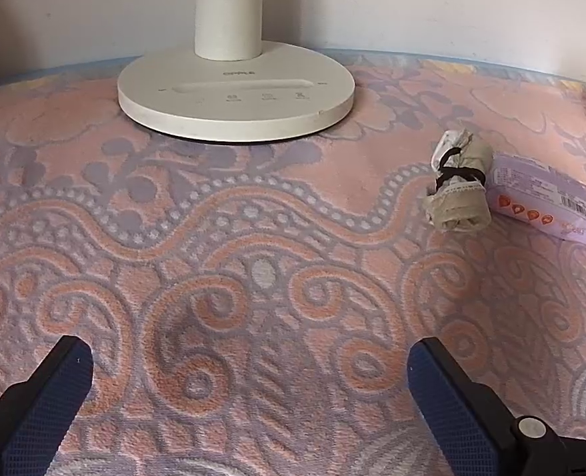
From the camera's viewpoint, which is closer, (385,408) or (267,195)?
(385,408)

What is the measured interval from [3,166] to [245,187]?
5.56 inches

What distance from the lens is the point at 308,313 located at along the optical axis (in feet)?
0.51

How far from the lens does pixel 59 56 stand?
0.31 meters

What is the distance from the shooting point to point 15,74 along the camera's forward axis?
0.31 meters

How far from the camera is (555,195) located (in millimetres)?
188

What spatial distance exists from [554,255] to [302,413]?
0.16 m

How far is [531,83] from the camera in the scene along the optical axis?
1.159ft

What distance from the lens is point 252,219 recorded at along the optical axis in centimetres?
18.4

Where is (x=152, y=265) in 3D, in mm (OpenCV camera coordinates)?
(-57, 12, 160)

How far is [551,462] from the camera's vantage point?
59 millimetres

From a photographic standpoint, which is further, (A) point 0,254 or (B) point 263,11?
(B) point 263,11

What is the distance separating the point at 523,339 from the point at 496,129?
17.3 centimetres

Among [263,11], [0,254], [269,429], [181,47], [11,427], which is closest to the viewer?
[11,427]

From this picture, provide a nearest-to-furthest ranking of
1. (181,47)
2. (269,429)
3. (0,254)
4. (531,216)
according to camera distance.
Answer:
(269,429)
(0,254)
(531,216)
(181,47)

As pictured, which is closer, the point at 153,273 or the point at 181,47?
the point at 153,273

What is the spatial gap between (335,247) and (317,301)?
30 millimetres

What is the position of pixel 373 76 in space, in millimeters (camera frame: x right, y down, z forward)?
(66, -127, 304)

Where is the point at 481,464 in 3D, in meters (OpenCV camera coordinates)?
(0.040, 0.046, 0.068)

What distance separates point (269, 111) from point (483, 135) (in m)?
0.15

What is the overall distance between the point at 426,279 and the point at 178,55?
23.2 centimetres

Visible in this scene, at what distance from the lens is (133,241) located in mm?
166

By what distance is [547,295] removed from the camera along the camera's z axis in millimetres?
170
